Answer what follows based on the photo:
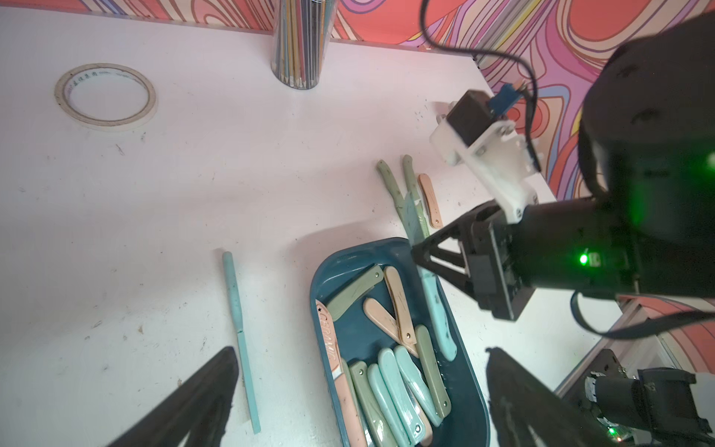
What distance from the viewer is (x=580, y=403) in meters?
0.398

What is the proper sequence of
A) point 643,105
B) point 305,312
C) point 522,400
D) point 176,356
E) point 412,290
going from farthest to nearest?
point 412,290
point 305,312
point 176,356
point 643,105
point 522,400

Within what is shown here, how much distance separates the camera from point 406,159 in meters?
0.451

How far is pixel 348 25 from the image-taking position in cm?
52.5

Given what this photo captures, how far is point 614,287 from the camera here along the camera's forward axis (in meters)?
0.146

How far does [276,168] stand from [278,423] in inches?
11.24

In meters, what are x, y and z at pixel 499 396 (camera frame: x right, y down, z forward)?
(0.048, 0.056, 0.085)

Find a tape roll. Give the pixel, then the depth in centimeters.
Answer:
(105,94), 30.5 centimeters

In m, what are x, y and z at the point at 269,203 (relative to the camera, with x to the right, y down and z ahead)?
(-0.120, -0.021, 0.335)

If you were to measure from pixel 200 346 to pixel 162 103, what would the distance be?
0.293 meters

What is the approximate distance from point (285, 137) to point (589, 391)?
0.612m

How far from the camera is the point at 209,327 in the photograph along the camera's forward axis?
0.262 meters

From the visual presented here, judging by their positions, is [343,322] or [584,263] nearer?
[584,263]

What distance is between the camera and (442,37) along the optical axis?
645 millimetres

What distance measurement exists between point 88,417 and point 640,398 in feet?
2.119

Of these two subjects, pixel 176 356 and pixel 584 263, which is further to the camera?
pixel 176 356

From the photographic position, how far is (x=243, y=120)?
0.366 metres

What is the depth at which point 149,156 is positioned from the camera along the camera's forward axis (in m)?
0.300
